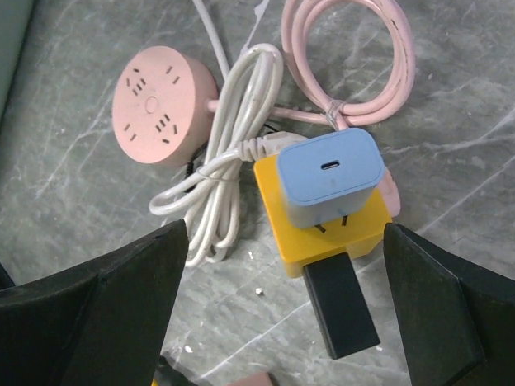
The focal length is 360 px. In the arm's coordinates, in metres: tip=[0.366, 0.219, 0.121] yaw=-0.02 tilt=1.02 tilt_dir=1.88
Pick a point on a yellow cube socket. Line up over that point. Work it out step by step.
Yellow cube socket: at (350, 235)
Going straight down, the gripper lands at: (314, 228)
Error right in the picture ≈ 0.014 m
Error up in the picture ≈ -0.003 m
Picture right, in the arm's axes = (cos(yaw), sin(yaw)) = (cos(-0.02), sin(-0.02)) = (1.000, -0.020)
Picture up, in the arm's axes = (-sin(yaw), cos(yaw)) = (0.020, 1.000)
Move = error right * picture right + error up * picture up = 0.014 * (1.000, -0.020) + (-0.003) * (0.020, 1.000) = (0.014, -0.003) m
New position = tip + move = (0.366, 0.219) + (0.014, -0.003) = (0.380, 0.216) m
Length of the move = sqrt(0.014^2 + (-0.003)^2) = 0.014 m
Lined up before moving (within 0.02 m)? 0.014 < 0.02, so yes
